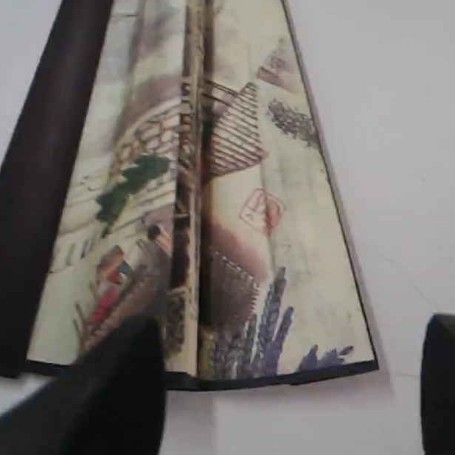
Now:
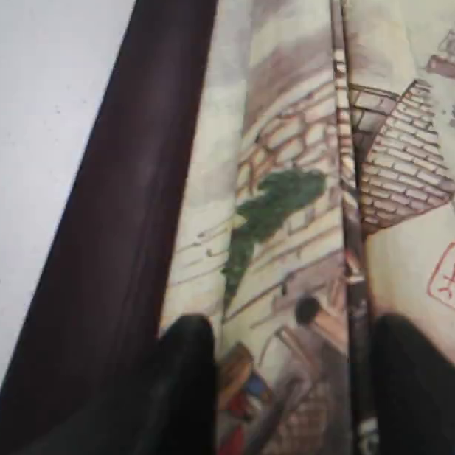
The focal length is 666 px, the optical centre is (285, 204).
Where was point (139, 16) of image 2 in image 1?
[53, 59]
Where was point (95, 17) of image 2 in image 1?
[24, 63]
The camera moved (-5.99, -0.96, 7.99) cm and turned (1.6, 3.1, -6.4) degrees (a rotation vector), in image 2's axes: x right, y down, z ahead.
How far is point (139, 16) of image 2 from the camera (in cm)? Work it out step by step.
Same point in image 1: (53, 59)
Lens distortion: small
Without the rotation = (53, 59) rotated by (-1.6, -3.1, 6.4) degrees = (30, 48)
Parallax in x = 30 - 139 = -109 px
Pixels from centre = 30 - 285 = -255 px
Depth = (focal length * move right - pixels from centre * move ahead) / parallax = (666 * (-5.99) - (-255) * 7.99) / (-109) = (-3989.34 - (-2037.45)) / (-109) = -1951.89 / (-109) = 17.9 cm
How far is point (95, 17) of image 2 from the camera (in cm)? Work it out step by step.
Same point in image 1: (24, 63)
Lens distortion: small
Without the rotation = (24, 63) rotated by (-1.6, -3.1, 6.4) degrees = (0, 49)
Parallax in x = 0 - 95 = -95 px
Pixels from centre = 0 - 285 = -285 px
Depth = (focal length * move right - pixels from centre * move ahead) / parallax = (666 * (-5.99) - (-285) * 7.99) / (-95) = (-3989.34 - (-2277.15)) / (-95) = -1712.19 / (-95) = 18.0 cm
